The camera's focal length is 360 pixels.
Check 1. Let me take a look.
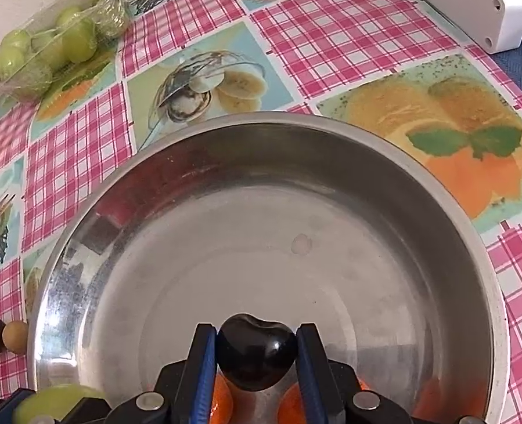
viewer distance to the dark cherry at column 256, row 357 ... 10.6 cm
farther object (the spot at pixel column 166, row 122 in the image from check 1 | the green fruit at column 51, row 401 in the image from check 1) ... the spot at pixel column 166, row 122 in the image from check 1
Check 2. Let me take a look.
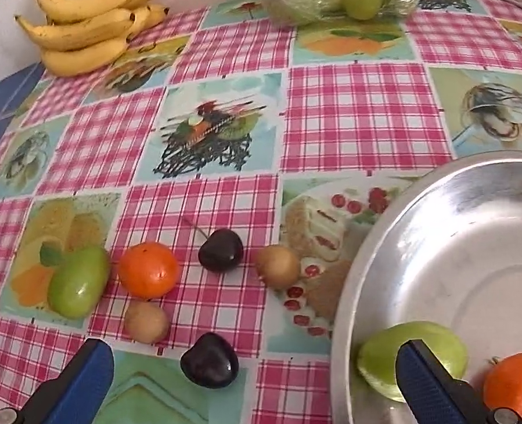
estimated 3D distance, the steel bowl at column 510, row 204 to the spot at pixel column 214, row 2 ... 45.1 cm
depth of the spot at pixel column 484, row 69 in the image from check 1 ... 19.0 cm
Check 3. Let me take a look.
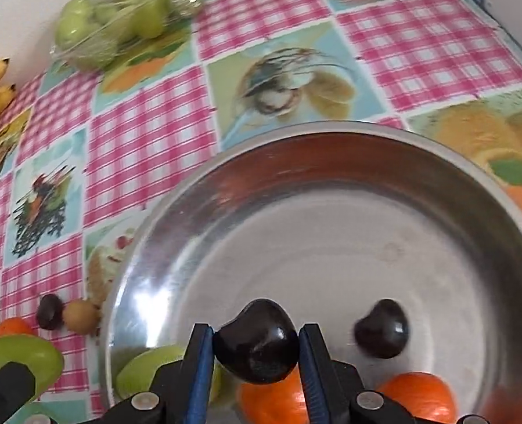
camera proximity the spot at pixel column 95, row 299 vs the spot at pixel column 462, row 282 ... the spot at pixel column 462, row 282
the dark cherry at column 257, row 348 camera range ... 11.0 cm
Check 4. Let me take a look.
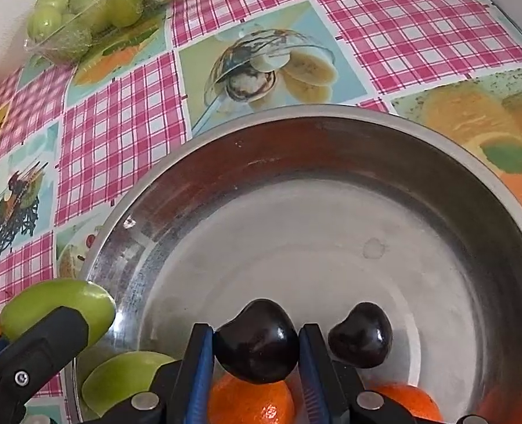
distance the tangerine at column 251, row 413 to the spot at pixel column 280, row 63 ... 21.2 cm
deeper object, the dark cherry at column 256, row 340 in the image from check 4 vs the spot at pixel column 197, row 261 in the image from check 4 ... the spot at pixel column 197, row 261 in the image from check 4
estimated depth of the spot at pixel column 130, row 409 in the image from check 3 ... 7.1 cm
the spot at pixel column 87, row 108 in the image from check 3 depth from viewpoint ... 32.9 cm
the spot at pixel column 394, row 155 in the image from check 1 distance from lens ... 14.6 cm
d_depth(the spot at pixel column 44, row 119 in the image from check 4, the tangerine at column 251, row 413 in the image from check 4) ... 18.2 cm
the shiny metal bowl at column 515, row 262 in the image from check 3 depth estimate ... 13.6 cm
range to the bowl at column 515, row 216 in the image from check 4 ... 11.8 cm
